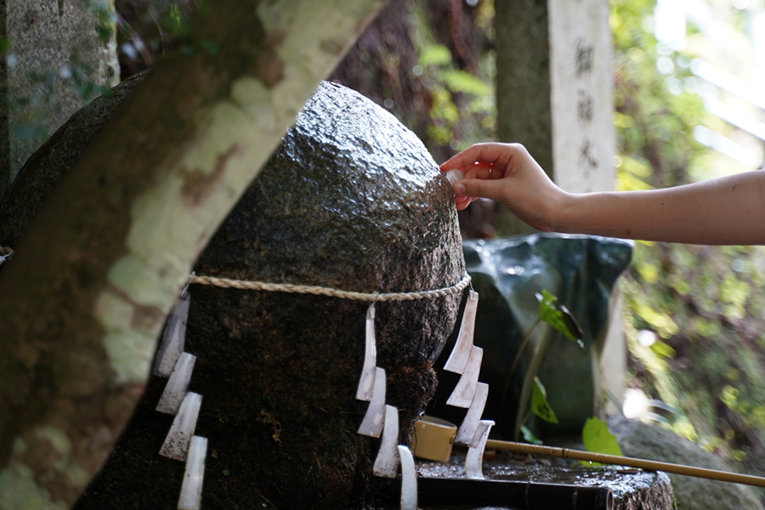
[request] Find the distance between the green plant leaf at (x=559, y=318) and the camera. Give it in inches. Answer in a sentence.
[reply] The z-distance from the camera to the green plant leaf at (x=559, y=318) is 57.0in.
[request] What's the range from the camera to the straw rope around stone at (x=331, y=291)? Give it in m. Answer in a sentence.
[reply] The distance between the lens and the straw rope around stone at (x=331, y=291) is 0.994m.
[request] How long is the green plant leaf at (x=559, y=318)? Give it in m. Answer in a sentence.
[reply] From one end to the other, the green plant leaf at (x=559, y=318) is roughly 0.117m.
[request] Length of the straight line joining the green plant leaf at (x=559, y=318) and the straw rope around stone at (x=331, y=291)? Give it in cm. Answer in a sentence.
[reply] As the crow flies, the green plant leaf at (x=559, y=318) to the straw rope around stone at (x=331, y=291) is 57.7cm.
